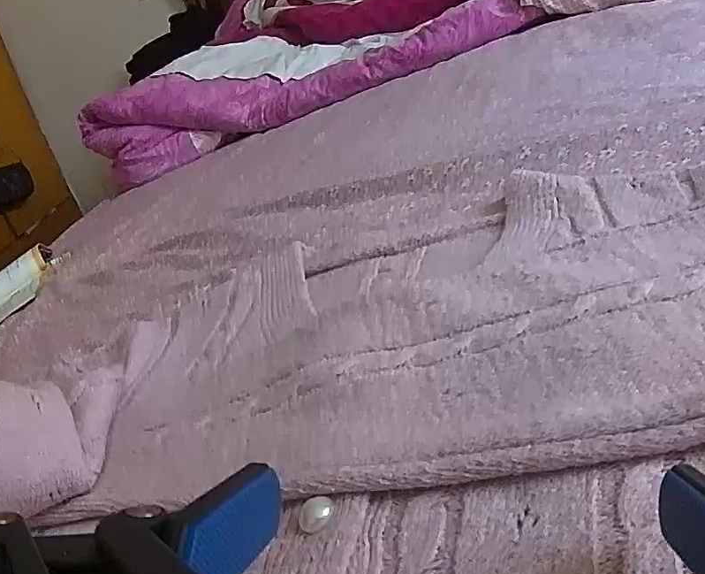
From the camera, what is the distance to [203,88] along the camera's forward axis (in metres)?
1.309

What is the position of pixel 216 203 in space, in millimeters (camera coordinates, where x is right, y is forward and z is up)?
(-172, 817, 104)

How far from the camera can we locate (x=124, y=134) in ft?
4.321

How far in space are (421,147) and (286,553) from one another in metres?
0.465

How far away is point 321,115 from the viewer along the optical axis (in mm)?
1101

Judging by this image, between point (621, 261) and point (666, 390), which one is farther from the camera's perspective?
point (621, 261)

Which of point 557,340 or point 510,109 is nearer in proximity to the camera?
point 557,340

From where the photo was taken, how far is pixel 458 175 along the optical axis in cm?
46.8

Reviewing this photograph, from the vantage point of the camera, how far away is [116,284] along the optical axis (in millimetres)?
660

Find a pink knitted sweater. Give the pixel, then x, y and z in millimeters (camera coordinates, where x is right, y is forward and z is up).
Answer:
(557,315), at (79, 247, -11)

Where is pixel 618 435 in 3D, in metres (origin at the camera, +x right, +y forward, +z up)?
(0.079, 0.182, -0.044)

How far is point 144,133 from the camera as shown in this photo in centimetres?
130.8

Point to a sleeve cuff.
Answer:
(26, 447)

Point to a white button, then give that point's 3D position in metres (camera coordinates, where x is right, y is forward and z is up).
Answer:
(318, 518), at (-0.013, 0.211, -0.077)

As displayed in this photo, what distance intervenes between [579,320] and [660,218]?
101 millimetres

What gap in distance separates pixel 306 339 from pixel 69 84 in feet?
8.599

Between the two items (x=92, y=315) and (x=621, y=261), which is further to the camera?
(x=92, y=315)

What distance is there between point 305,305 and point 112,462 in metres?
0.138

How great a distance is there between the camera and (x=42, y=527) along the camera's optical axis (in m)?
0.294

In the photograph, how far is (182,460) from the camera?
0.287m
